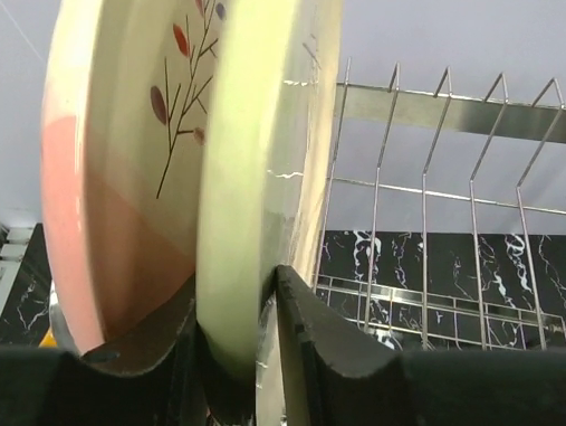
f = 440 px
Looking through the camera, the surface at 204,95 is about 0.160 m away.
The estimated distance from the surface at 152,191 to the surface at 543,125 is 0.259 m.
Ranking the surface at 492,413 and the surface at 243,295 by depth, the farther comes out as the surface at 243,295.
